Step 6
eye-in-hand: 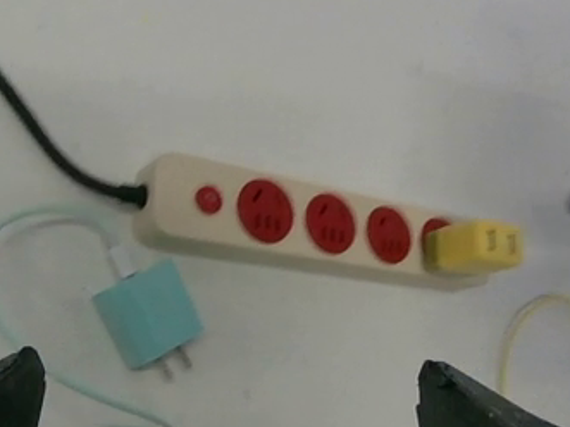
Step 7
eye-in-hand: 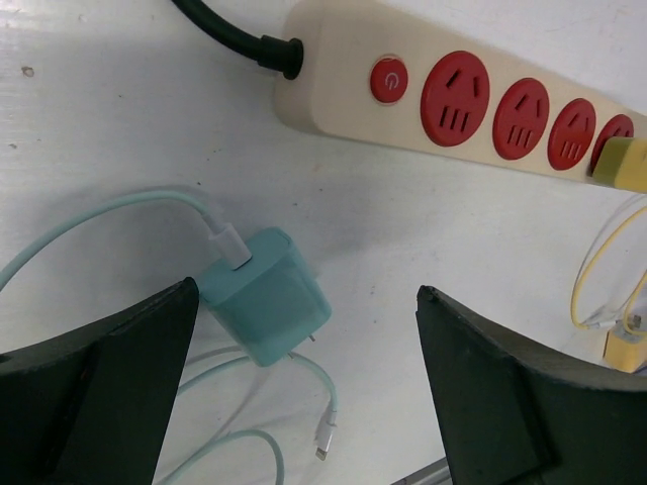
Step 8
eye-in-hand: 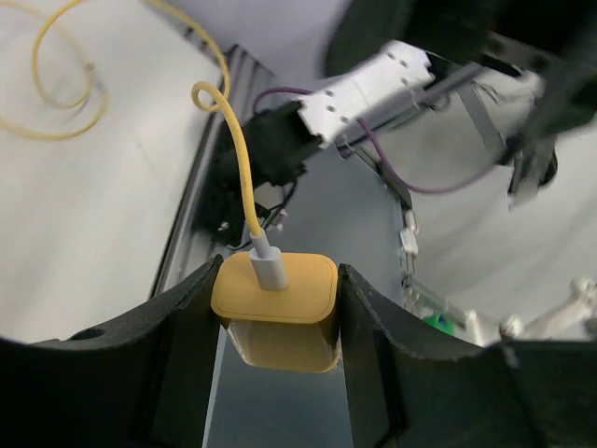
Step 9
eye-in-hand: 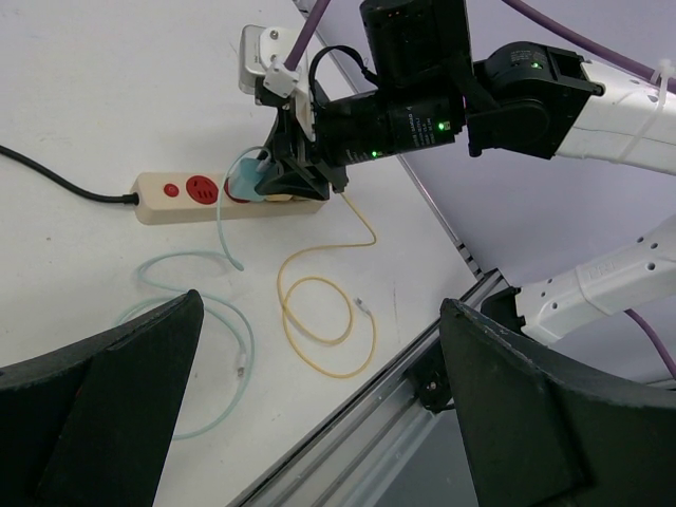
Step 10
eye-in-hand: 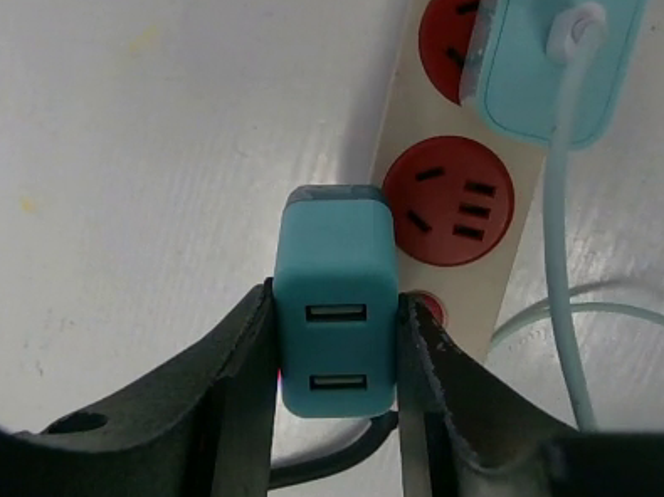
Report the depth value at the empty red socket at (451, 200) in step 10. 18.2 cm
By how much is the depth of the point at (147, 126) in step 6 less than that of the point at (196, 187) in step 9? 6.4 cm
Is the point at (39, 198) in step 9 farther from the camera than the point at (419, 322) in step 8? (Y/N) Y
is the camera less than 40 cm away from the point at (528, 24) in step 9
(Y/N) N
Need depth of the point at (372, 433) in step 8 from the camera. 8.0 cm
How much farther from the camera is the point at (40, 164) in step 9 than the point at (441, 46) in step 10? 21.4 cm
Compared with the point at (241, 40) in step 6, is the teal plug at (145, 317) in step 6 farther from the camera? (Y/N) N
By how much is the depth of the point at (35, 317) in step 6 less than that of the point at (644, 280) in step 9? 7.3 cm
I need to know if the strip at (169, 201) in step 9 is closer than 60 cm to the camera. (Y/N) Y
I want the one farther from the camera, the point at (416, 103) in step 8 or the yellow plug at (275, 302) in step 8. the point at (416, 103) in step 8
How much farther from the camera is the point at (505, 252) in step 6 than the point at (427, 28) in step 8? 23.5 cm
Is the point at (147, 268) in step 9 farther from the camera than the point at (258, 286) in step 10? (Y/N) Y
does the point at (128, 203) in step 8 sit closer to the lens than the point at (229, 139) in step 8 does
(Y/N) Y
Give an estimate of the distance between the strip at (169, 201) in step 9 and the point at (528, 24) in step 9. 63.1 cm
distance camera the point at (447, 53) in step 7 15.1 cm
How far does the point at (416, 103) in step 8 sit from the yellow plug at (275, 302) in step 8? 65.5 cm
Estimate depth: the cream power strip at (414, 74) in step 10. 17.6 cm
